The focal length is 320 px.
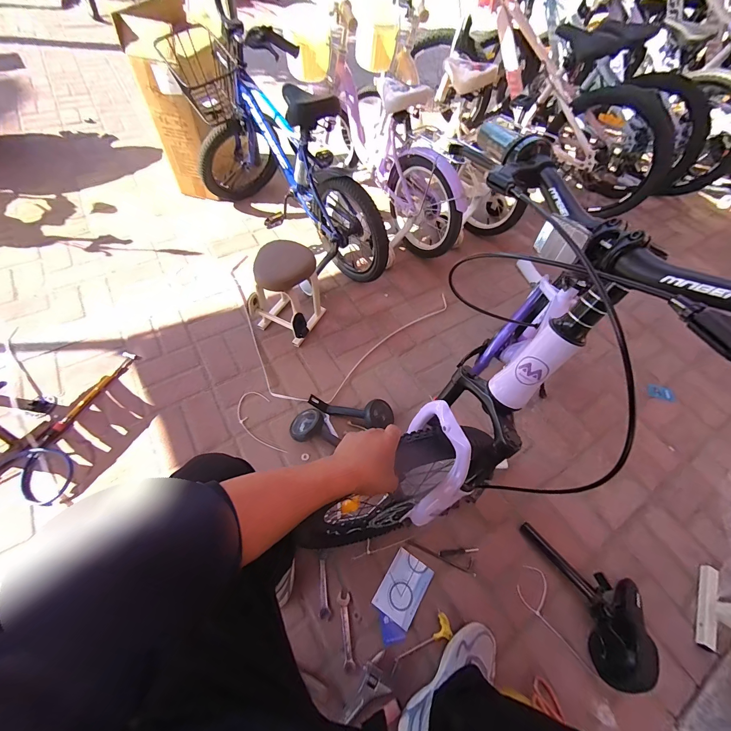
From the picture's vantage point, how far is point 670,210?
68.32 inches

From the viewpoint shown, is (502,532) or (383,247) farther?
(383,247)

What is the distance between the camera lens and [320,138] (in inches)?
56.19

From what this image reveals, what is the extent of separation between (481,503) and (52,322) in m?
1.628

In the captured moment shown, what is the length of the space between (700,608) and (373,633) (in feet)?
2.704

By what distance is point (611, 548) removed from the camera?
872mm

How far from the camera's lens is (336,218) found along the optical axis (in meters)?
1.231

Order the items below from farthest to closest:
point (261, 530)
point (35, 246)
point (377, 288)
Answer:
point (35, 246), point (377, 288), point (261, 530)

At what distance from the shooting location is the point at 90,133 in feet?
5.214

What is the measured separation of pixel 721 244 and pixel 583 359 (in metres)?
1.283

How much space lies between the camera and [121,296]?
4.144ft

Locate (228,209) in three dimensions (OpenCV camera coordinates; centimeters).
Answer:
(-62.9, -71.7, 146.6)

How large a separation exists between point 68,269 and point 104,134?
88.8cm

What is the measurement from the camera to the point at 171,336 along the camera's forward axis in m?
1.161

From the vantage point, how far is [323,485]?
1.314 feet

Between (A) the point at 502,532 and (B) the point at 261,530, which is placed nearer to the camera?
(B) the point at 261,530

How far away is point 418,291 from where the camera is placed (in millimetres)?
1306

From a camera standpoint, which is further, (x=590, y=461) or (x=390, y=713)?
(x=590, y=461)

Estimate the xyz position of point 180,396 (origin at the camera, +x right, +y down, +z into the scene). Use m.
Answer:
(-0.603, 0.100, 1.036)

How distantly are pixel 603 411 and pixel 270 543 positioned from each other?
116.5cm

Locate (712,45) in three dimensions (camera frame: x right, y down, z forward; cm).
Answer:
(175.5, -161.7, 160.9)

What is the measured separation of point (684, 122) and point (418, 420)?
1.997 m

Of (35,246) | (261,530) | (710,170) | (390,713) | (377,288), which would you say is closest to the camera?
(261,530)
